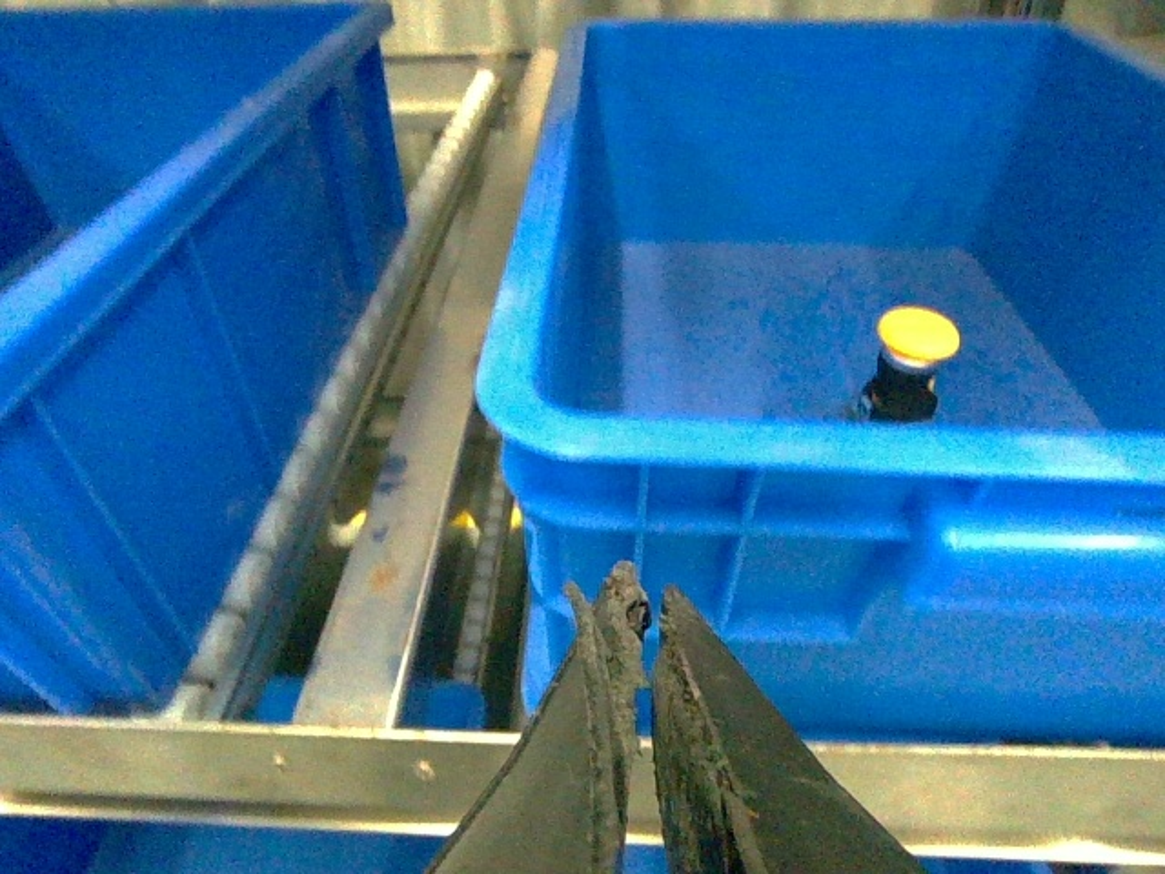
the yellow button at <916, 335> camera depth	0.37 m
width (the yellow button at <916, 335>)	0.04 m
